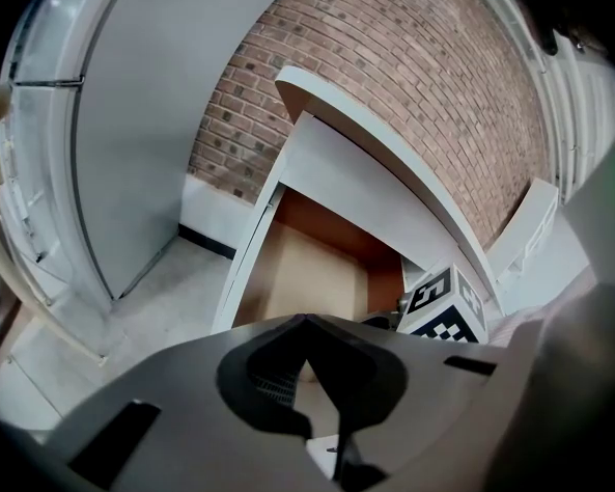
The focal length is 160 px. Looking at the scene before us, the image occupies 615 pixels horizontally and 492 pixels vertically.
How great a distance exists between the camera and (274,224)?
12.35 inches

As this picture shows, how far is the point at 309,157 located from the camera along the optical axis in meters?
0.155

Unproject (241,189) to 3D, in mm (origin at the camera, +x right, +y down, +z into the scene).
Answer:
(-309, -264, 672)

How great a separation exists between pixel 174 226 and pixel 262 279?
0.730 meters

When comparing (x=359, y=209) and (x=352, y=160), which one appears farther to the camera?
(x=359, y=209)

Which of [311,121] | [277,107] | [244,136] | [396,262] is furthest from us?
[244,136]

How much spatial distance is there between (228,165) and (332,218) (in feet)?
1.937

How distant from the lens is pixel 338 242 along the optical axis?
350 mm

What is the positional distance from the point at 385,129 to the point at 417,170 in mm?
44

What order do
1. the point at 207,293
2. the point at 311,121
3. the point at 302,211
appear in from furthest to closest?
1. the point at 207,293
2. the point at 302,211
3. the point at 311,121

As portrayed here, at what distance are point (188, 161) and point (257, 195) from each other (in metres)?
0.354

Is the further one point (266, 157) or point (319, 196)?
point (266, 157)

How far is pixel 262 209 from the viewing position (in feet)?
0.610

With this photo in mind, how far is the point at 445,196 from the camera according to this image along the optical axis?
0.119m

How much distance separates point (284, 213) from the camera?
30.1cm

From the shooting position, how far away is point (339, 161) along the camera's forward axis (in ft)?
0.518

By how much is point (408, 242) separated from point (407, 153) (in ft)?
0.527

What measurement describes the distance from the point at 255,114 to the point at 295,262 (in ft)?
2.031

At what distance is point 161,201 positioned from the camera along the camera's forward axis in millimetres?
468

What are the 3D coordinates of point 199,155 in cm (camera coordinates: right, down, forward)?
(-48.6, -40.9, 56.0)

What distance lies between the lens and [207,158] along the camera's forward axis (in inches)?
22.63

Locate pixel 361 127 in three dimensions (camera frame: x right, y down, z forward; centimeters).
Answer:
(3.9, -8.5, 9.3)

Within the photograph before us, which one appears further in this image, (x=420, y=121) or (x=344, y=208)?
(x=420, y=121)
